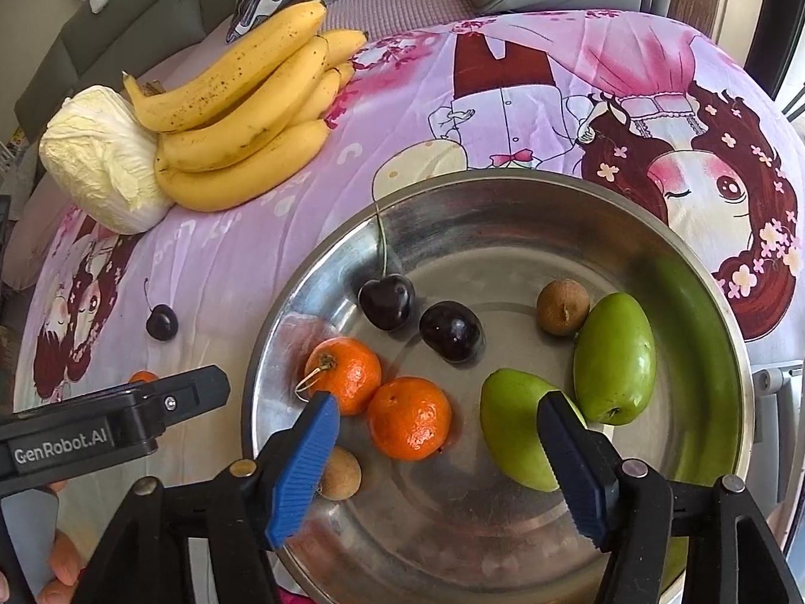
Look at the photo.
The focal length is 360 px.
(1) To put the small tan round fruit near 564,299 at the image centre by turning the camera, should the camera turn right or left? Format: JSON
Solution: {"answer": "right"}
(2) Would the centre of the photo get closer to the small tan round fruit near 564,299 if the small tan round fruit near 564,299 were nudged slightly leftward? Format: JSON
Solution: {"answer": "yes"}
